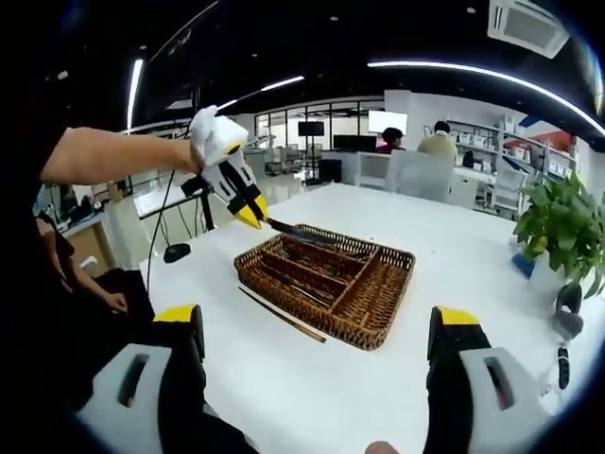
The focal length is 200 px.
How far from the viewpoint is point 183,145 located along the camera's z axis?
0.250 m

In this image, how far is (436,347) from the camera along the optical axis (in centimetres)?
6.5

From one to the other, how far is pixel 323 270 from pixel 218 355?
305 mm

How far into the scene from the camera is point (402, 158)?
1176 mm

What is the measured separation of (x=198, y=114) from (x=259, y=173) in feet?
18.231

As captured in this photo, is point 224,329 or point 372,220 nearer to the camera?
point 224,329

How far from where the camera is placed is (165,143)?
237 millimetres

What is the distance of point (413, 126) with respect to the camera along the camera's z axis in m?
4.365

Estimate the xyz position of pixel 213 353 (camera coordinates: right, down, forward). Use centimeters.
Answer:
(-16.9, 22.5, 25.0)

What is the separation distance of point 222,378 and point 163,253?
1.659ft

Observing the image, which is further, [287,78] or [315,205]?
[287,78]

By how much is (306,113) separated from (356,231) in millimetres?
6034

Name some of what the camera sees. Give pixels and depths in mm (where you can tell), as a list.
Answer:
- stick (283,316): 342 mm
- knife (301,230)

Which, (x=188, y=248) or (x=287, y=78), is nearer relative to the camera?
(x=188, y=248)

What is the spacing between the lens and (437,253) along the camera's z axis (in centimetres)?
50.7

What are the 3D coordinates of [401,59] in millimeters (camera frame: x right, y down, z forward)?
(1600, -2928, 2471)

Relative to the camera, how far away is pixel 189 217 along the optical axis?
10.386ft

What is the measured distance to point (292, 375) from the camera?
228 mm
